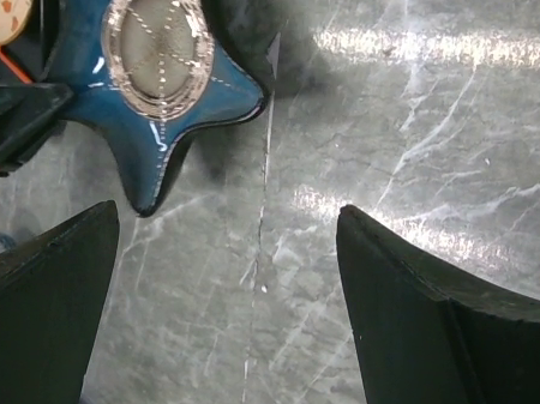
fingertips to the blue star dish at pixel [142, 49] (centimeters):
21.1
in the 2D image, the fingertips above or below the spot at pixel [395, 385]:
above
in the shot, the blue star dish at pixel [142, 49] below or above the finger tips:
above
